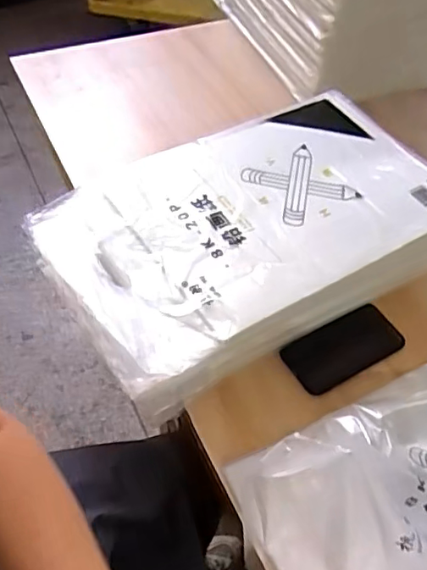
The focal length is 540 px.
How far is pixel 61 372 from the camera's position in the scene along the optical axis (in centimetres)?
160.3

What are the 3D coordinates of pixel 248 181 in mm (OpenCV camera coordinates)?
(44, -123, 689)

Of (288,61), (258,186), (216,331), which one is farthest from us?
(288,61)

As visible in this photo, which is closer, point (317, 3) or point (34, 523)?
point (34, 523)

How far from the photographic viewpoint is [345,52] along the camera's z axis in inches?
37.90

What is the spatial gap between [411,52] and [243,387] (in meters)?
0.71

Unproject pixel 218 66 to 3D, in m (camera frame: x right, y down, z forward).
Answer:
(0.010, -0.418, 1.124)

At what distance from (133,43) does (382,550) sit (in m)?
1.02

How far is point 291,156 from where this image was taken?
721mm

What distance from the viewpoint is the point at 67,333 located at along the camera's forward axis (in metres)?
1.70

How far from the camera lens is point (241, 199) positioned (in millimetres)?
666

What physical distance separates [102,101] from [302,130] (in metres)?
0.41

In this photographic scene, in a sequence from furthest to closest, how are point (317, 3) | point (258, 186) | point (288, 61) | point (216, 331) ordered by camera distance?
point (288, 61) > point (317, 3) > point (258, 186) > point (216, 331)

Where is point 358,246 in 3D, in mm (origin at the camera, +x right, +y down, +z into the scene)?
(166, -40, 623)

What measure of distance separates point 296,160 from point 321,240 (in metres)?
0.14

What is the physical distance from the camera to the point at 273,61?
1.12 metres

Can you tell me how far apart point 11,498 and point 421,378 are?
0.51 m

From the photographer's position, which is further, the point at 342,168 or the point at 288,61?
the point at 288,61

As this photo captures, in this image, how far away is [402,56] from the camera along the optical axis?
39.39 inches

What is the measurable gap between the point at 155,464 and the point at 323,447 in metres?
0.33

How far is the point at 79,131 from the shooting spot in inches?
39.82

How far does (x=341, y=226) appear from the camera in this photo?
0.65 m

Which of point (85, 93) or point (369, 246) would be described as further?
point (85, 93)
